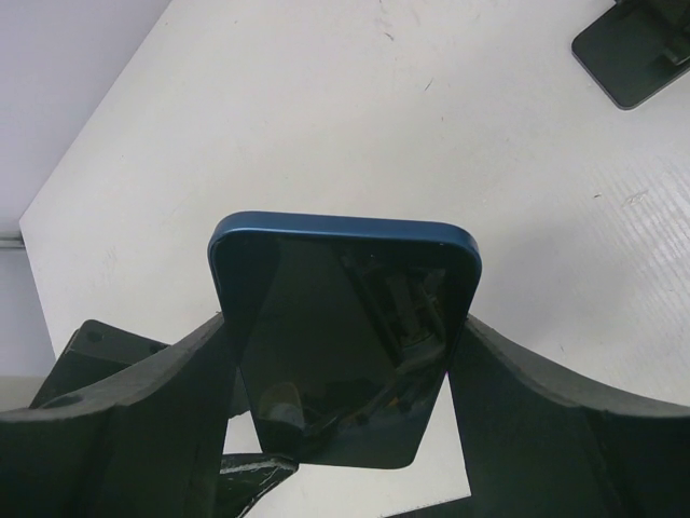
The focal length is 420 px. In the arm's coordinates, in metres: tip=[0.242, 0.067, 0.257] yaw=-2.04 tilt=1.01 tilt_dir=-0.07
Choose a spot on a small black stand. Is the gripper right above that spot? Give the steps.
Small black stand: pixel (633, 51)
Where the gripper would land: (342, 314)
Gap right in the picture ≈ 0.096 m
Gap up in the picture ≈ 0.171 m
Picture right, in the arm's axes = (cos(yaw), sin(yaw)) = (cos(-2.04), sin(-2.04)) = (-0.452, -0.892)
Picture up, in the arm's axes = (-sin(yaw), cos(yaw)) = (0.892, -0.452)
Move = gap right × picture right + gap up × picture up = 0.096 × (-0.452, -0.892) + 0.171 × (0.892, -0.452) = (0.109, -0.163) m
Target = tip + move = (0.242, 0.067) + (0.109, -0.163) = (0.351, -0.096) m
Distance to move = √(0.109² + (-0.163)²) = 0.196 m
Lined up (within 0.02 m)? 0.196 ≥ 0.02, so no
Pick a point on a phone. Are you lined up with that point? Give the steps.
Phone: pixel (346, 310)
Where the gripper would land: (342, 314)
Gap right in the picture ≈ 0.017 m
Gap up in the picture ≈ 0.005 m
Picture right, in the arm's axes = (cos(yaw), sin(yaw)) = (cos(-2.04), sin(-2.04)) = (-0.452, -0.892)
Picture up, in the arm's axes = (-sin(yaw), cos(yaw)) = (0.892, -0.452)
Move = gap right × picture right + gap up × picture up = 0.017 × (-0.452, -0.892) + 0.005 × (0.892, -0.452) = (-0.003, -0.017) m
Target = tip + move = (0.242, 0.067) + (-0.003, -0.017) = (0.239, 0.050) m
Distance to move = √((-0.003)² + (-0.017)²) = 0.017 m
Lined up (within 0.02 m)? 0.017 < 0.02, so yes
